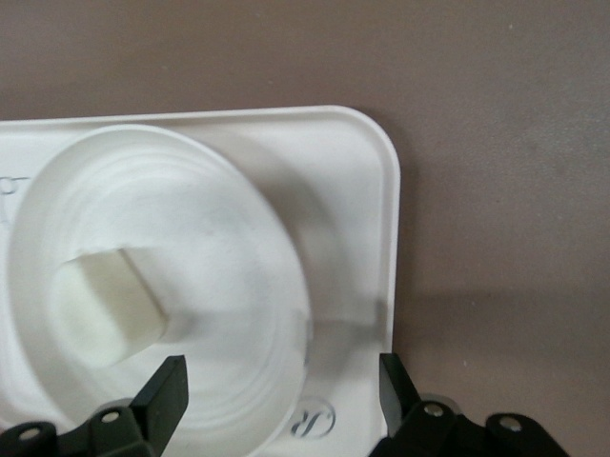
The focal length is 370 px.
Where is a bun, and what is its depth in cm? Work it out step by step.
Pixel: (101, 315)
Edges: (70, 261), (128, 356)
Apparent size = √((128 - 70)² + (356 - 261)²) = 111 px
Actual size ≈ 6.0 cm
Distance = focal length · actual size / apparent size = 370 · 6.0 / 111 = 20.0 cm
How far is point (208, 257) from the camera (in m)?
0.208
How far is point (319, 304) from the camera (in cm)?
19.3
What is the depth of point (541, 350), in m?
0.169
